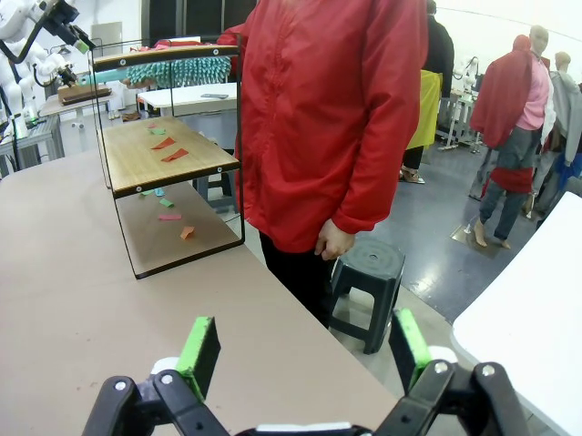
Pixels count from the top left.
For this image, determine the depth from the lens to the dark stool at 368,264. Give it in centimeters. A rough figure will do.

Roughly 128 cm

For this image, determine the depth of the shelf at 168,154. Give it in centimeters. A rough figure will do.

Roughly 54 cm

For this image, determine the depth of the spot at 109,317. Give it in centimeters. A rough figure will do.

Roughly 42 cm

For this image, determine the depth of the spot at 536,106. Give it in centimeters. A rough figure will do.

Roughly 161 cm

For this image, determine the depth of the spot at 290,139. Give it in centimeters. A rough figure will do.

Roughly 65 cm

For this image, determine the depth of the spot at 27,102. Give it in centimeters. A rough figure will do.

Roughly 207 cm

